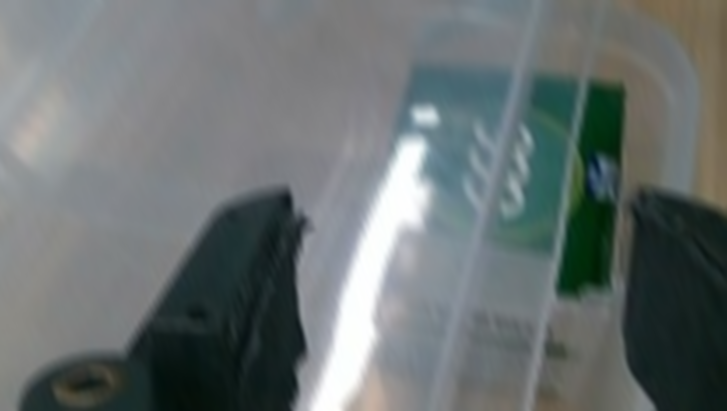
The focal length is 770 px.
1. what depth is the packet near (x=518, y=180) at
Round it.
0.24 metres
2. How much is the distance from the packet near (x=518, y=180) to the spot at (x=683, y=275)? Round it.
0.16 metres
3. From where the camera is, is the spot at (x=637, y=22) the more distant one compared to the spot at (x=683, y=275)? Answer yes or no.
Yes
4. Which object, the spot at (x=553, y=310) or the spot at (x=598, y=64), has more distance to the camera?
The spot at (x=598, y=64)
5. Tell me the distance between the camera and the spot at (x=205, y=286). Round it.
0.08 metres
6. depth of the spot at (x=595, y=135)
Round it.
0.25 metres
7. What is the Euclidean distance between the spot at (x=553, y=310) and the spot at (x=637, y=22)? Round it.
0.10 metres
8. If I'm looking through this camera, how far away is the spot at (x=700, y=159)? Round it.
0.33 metres
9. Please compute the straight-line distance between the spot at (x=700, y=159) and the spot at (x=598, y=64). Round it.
0.10 metres
